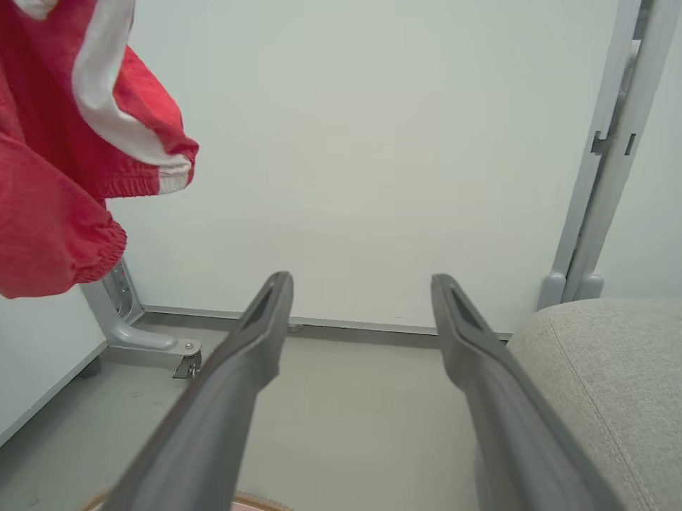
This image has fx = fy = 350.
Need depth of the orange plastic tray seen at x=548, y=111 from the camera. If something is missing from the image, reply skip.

skip

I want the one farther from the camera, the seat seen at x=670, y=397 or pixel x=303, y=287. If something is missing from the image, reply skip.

That would be pixel x=303, y=287.

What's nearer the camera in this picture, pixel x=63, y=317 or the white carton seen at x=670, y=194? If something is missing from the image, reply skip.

skip

